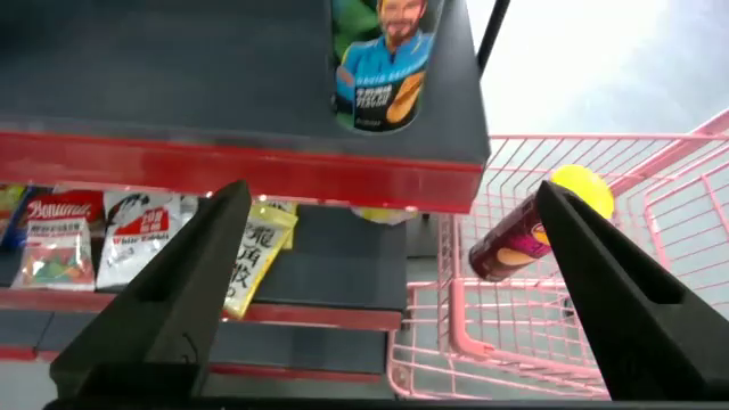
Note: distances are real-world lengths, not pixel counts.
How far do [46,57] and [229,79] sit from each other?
0.133m

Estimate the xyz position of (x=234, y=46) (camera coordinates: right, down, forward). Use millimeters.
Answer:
(-97, -122, 283)

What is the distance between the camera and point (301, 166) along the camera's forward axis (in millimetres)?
247

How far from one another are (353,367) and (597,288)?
0.910 meters

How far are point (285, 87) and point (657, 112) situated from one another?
78.11 inches

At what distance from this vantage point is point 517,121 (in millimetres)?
1573

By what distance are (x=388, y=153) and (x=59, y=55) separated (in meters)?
0.247

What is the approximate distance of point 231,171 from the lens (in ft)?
0.825

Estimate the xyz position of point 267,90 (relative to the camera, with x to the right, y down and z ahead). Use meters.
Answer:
(-0.065, -0.080, 0.257)

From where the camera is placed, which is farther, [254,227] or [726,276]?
[726,276]

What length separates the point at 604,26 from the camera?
1.903m

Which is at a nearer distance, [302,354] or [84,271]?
[84,271]

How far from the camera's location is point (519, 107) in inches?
63.45

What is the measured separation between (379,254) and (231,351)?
0.527m

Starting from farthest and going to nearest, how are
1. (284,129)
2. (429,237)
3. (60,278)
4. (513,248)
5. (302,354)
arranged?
1. (429,237)
2. (302,354)
3. (60,278)
4. (513,248)
5. (284,129)

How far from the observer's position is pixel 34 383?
935mm

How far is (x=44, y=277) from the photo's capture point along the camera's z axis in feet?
1.935

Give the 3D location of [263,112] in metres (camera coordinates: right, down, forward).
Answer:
(-0.064, -0.062, 0.245)

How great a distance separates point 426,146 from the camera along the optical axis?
0.778ft

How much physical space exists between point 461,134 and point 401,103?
0.048m

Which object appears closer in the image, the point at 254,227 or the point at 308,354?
the point at 254,227

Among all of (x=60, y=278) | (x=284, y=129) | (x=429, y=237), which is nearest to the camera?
(x=284, y=129)

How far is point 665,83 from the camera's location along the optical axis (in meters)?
1.736
